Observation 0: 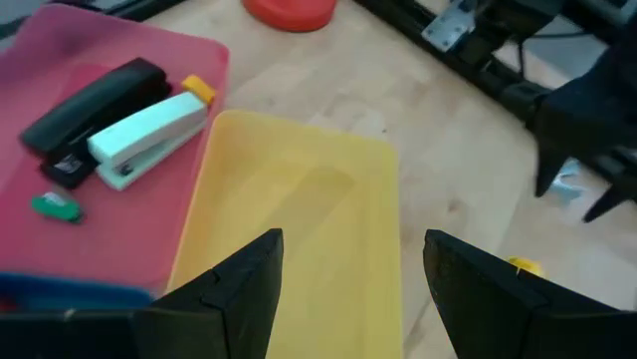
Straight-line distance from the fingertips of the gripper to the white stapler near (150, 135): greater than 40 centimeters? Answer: nope
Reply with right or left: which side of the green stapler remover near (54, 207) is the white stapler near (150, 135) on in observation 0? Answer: right
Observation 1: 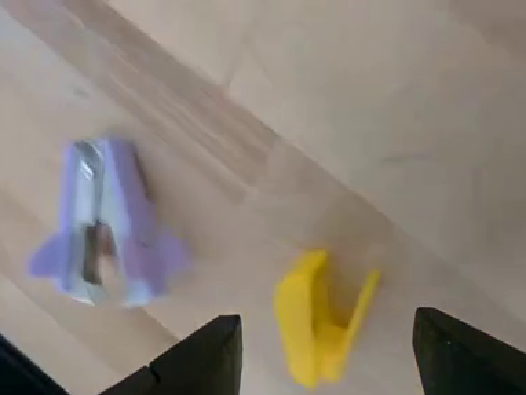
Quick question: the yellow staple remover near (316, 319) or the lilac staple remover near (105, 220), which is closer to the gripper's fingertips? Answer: yellow staple remover
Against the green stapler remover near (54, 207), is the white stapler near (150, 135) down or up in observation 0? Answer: up
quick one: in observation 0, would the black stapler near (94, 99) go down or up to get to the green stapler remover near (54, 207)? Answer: down
